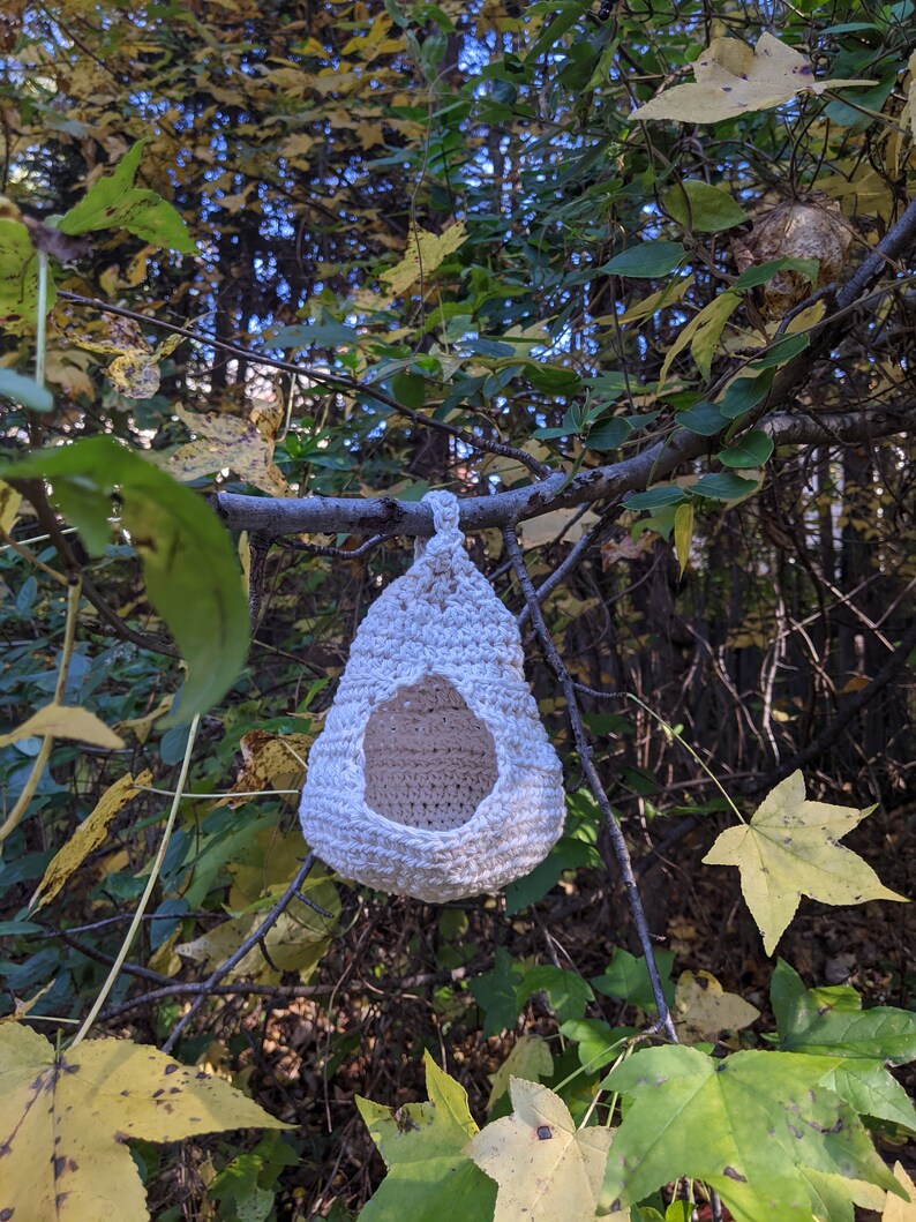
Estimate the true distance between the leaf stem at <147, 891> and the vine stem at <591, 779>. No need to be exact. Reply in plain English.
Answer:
My estimate is 208 mm.
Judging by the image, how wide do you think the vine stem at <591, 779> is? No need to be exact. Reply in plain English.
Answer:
About 5 mm.
